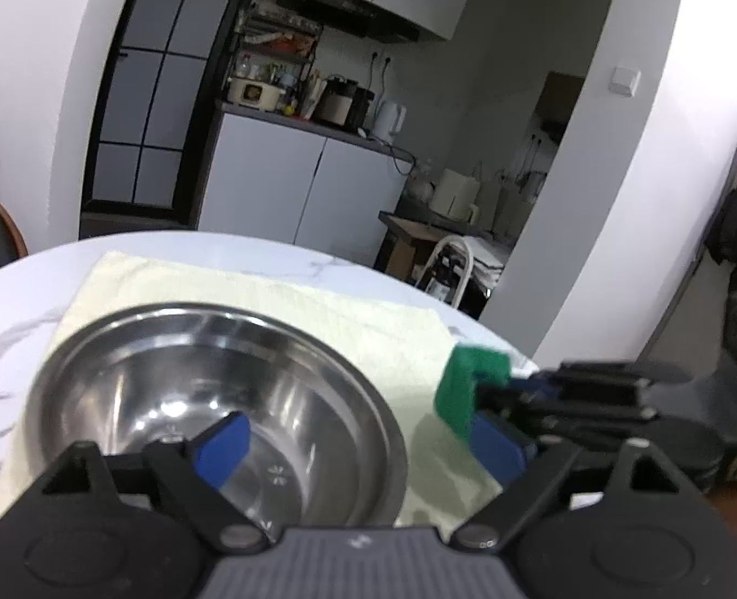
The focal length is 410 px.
Estimate the distance between the camera and pixel <100, 213>. Write numbers in words.
One hundred eighty-seven centimetres
Estimate the distance between the camera and pixel <381, 289>. Write numbers in words.
Forty-one centimetres
Estimate the distance between the camera and pixel <486, 68>. Write numbers in words.
Two hundred twenty-three centimetres
Estimate the distance between the camera and pixel <400, 288>. Write numbers in words.
Forty-three centimetres
Estimate the distance between the camera and pixel <320, 32>. Write numbers in words.
One hundred seventy-five centimetres
Estimate the distance between the camera and pixel <238, 192>. Write numbers in words.
One hundred sixty-six centimetres
Find the distance between pixel <18, 302> and the camera. Write numbers in words.
Nineteen centimetres
